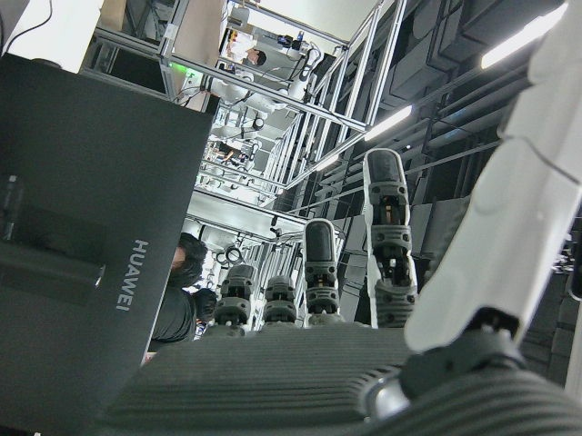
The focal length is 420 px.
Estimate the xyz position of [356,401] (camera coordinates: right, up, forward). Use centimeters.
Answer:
(1.2, -3.4, 7.8)

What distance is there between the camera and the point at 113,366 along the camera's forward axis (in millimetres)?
620

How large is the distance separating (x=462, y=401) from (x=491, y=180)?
3.9cm

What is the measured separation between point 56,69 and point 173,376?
0.670 meters

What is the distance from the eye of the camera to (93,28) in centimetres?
112.0

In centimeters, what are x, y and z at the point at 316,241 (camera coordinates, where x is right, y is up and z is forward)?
(1.3, -1.1, 23.1)

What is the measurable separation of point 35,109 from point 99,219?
7.18 inches

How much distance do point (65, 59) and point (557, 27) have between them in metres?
1.164

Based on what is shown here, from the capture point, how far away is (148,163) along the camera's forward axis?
62.3cm

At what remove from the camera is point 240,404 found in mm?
79

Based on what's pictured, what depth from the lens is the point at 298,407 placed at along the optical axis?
7.8 cm

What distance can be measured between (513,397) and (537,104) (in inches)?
1.96

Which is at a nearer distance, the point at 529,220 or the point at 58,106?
the point at 529,220

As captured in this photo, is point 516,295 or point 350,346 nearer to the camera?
point 516,295

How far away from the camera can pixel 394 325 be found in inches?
6.59

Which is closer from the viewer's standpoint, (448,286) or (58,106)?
(448,286)

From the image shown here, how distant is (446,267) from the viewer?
0.265 ft

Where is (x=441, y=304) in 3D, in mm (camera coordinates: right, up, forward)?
(28, -16, 78)

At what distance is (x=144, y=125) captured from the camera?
62.5cm

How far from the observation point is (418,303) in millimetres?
83

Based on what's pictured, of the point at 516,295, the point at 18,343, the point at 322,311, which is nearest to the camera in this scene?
the point at 516,295

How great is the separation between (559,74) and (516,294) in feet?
0.128

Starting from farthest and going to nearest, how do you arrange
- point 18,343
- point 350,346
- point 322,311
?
point 18,343, point 322,311, point 350,346
